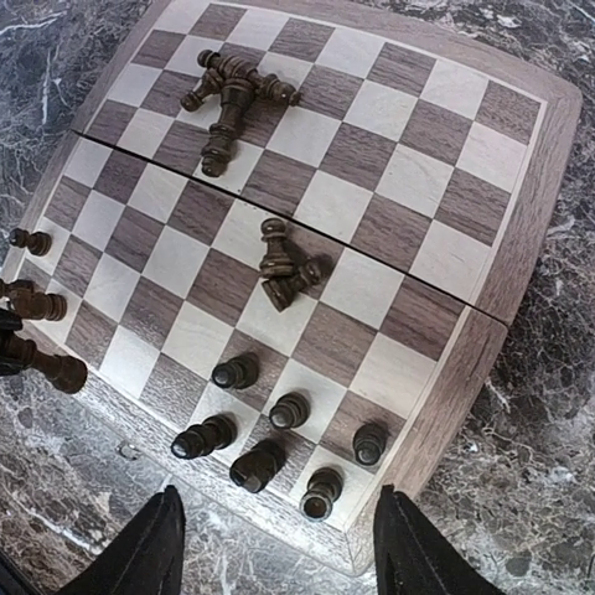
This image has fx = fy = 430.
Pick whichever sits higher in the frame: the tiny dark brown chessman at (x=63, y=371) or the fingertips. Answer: the tiny dark brown chessman at (x=63, y=371)
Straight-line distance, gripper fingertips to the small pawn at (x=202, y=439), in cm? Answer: 8.2
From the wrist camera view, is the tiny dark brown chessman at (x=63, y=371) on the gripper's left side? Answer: yes
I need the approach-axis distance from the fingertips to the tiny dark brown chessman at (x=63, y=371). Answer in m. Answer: 0.070
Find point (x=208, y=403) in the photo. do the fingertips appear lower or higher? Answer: lower
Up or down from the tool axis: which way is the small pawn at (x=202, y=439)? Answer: down
